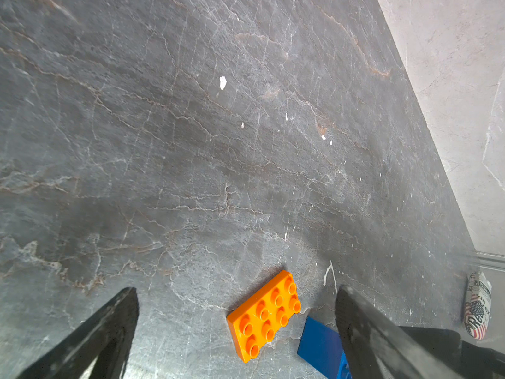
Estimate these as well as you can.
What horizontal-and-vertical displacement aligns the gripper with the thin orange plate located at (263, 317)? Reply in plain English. To face the thin orange plate located at (263, 317) head-on, the hand should translate 2.1 cm to the right and 7.0 cm down.
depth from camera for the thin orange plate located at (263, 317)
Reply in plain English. The z-distance from the camera to the thin orange plate located at (263, 317) is 15.9 cm.
